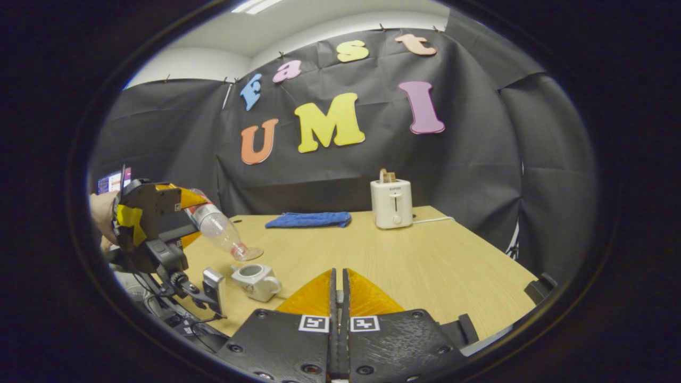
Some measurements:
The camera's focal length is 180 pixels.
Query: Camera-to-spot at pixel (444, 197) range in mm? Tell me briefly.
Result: It's roughly 627 mm from the lens.
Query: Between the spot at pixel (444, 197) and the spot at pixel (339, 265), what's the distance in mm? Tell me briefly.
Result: ~550 mm
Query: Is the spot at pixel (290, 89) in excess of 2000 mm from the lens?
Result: No.
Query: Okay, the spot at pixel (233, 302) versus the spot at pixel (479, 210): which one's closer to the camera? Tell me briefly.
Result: That's the spot at pixel (233, 302).
